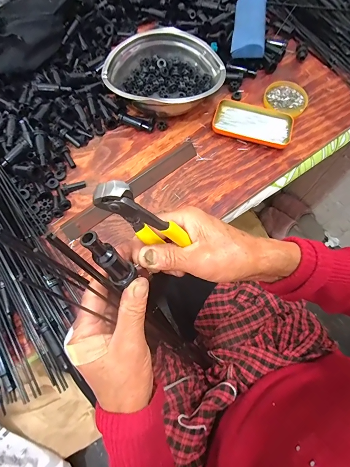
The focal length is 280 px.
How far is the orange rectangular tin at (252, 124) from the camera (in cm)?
53.1
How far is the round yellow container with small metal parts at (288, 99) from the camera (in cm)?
55.9
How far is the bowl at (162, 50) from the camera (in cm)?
53.2
